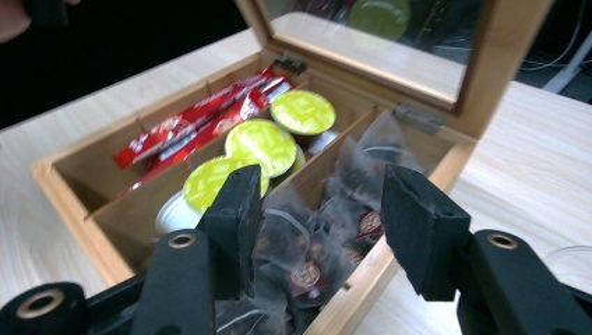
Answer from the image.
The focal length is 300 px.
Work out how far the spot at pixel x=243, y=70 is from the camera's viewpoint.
About 31 centimetres
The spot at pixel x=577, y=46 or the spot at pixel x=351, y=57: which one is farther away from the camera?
The spot at pixel x=577, y=46
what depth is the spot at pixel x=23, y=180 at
About 30 centimetres
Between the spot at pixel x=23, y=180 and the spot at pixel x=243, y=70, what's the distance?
About 25 centimetres
